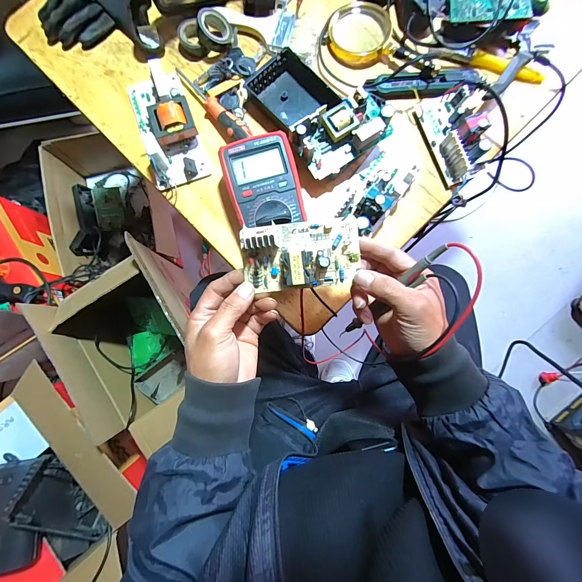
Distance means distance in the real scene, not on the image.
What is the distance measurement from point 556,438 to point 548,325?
338mm

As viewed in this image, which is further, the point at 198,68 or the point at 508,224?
the point at 508,224

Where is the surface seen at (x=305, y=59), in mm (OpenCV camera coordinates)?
(20, -334, 433)

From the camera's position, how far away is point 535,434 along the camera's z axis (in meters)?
0.304

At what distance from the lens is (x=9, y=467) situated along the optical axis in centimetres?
63.8

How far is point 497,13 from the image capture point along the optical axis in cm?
39.6

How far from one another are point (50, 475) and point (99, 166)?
0.875 m

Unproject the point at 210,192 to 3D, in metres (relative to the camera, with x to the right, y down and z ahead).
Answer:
(-0.114, -0.140, 0.424)

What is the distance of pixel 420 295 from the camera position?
28.7 cm

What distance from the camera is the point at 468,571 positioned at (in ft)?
0.673

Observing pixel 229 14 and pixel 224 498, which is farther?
pixel 229 14

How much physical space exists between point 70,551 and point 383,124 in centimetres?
105.8

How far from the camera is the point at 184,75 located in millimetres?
436

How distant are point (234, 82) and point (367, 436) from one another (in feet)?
1.705

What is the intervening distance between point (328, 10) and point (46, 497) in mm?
1066

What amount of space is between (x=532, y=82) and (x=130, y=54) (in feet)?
1.959

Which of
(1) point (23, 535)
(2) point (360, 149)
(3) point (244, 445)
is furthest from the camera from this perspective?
(1) point (23, 535)

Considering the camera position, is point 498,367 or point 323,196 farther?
point 498,367

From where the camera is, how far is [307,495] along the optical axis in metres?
0.283

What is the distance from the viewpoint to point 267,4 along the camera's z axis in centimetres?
42.3

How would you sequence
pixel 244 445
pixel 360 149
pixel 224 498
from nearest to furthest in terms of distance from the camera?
1. pixel 224 498
2. pixel 244 445
3. pixel 360 149

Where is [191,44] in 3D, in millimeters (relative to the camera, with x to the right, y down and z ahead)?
(-144, -357, 433)

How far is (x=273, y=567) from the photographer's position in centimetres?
20.6
